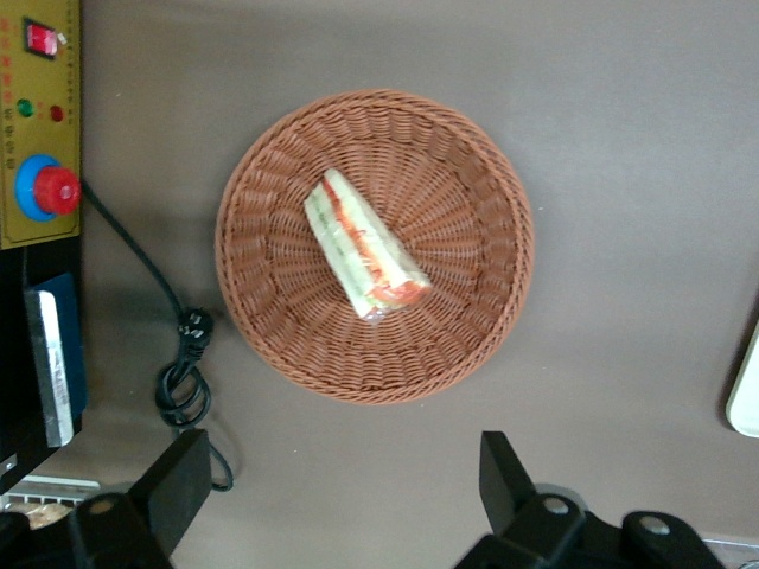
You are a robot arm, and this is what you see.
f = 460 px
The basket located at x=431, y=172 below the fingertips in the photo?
No.
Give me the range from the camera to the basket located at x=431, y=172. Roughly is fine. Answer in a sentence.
The z-distance from the camera to the basket is 45 cm.
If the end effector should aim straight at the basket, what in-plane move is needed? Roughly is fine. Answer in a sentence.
Relative to where the gripper currently aims, the basket lies 6 cm to the right and 12 cm up.
